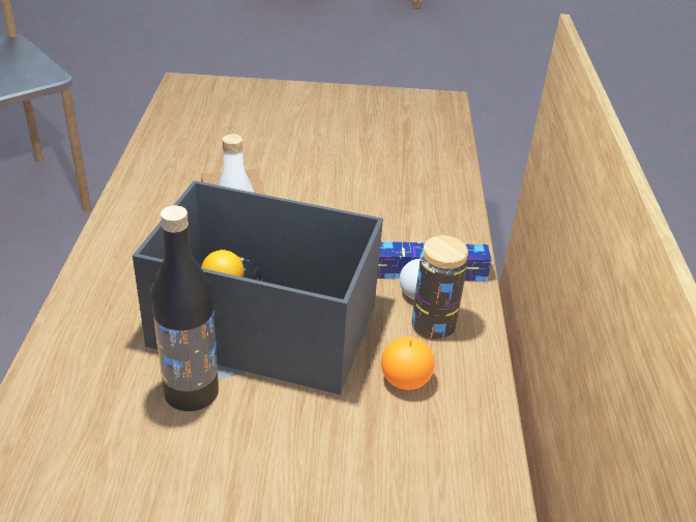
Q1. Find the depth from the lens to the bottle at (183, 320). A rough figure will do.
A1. It's 971 mm away.

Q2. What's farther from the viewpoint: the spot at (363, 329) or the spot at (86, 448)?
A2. The spot at (363, 329), it's more distant.

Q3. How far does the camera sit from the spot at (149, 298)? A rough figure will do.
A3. Roughly 1101 mm.

